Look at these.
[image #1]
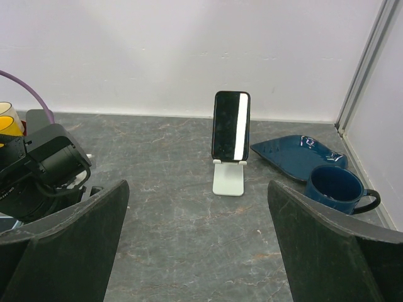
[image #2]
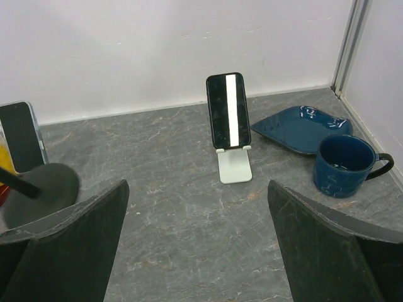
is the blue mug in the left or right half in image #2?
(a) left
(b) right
b
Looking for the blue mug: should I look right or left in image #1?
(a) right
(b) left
a
